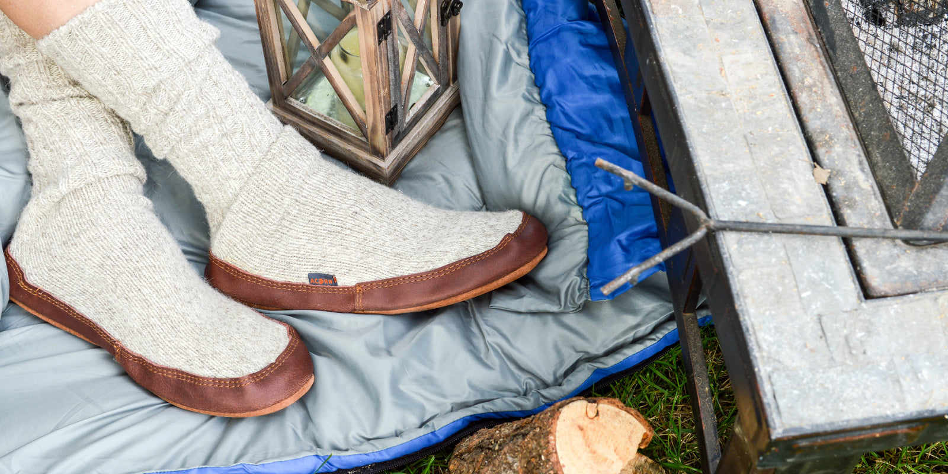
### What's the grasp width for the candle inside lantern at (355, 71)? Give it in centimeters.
Around 7.8 cm, I'd say.

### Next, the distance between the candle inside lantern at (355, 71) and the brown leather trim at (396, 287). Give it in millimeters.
Best guess: 187 mm.

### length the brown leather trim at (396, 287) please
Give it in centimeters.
Around 25.4 cm, longest side.

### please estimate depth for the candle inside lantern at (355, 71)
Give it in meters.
The camera is 0.768 m from the candle inside lantern at (355, 71).

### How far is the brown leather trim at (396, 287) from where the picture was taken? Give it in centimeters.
Maybe 71.8 cm.

